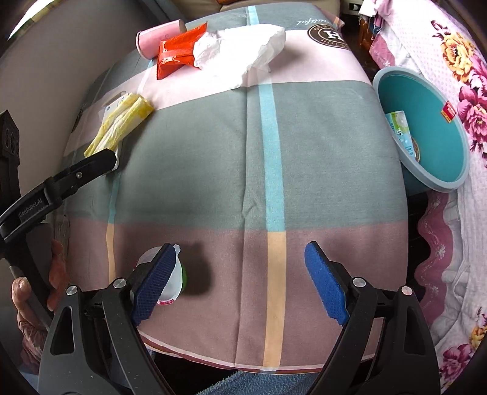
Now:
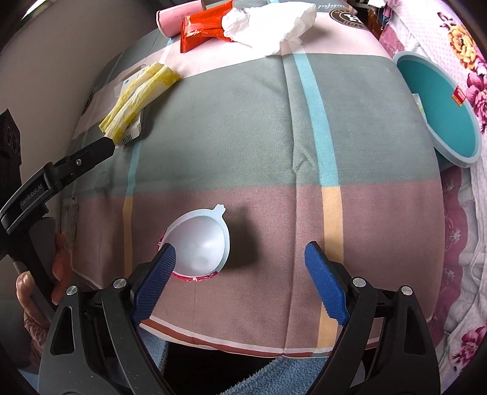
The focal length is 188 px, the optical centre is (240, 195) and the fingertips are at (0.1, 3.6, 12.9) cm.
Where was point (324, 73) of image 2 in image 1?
[287, 106]
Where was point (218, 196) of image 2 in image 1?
[179, 233]
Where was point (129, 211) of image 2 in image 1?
[111, 236]
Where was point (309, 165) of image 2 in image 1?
[257, 210]
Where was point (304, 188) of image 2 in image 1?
[251, 232]
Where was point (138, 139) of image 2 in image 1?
[117, 171]
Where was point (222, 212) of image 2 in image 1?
[178, 251]
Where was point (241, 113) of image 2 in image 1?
[203, 153]
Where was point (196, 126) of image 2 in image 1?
[164, 164]
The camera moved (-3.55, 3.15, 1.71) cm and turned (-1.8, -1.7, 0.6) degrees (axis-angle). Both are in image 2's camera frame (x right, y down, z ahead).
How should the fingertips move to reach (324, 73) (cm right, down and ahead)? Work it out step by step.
Match in image 1: (287, 106)
Lens distortion: too large to triangulate
Depth ≈ 14.9 cm
Right of the camera ≈ 8.7 cm
Down from the camera ≈ -12.8 cm
From the fingertips = (right, down, depth) − fingertips = (8.7, -12.8, 14.9) − (0.1, 3.6, 12.9) = (8.6, -16.4, 2.0) cm
Would the fingertips close on that exact spot? no
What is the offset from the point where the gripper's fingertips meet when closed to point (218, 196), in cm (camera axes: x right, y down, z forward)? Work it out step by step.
Match in image 1: (179, 233)
Lens distortion: too large to triangulate
Depth ≈ 16.0 cm
Right of the camera = (x − centre x) × depth ÷ focal length = (218 − 240) × 16.0 ÷ 188 = -1.9 cm
Down from the camera = (y − centre y) × depth ÷ focal length = (196 − 195) × 16.0 ÷ 188 = 0.1 cm
From the fingertips = (right, down, depth) − fingertips = (-1.9, 0.1, 16.0) − (0.1, 3.6, 12.9) = (-2.0, -3.5, 3.1) cm
Would the fingertips close on that exact spot? no
